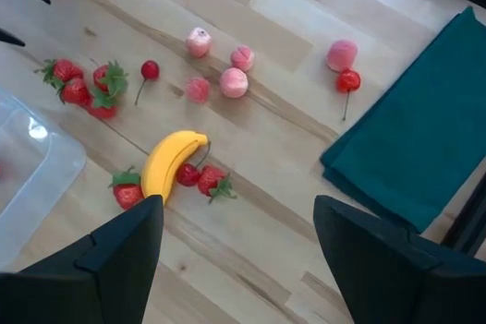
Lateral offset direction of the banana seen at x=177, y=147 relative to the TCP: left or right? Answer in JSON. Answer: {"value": "left"}
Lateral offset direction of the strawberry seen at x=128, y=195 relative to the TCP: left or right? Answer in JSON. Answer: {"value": "left"}
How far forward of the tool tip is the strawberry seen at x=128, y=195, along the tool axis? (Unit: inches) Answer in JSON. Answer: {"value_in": 7.6}
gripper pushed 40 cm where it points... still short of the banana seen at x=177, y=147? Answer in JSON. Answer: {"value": false}
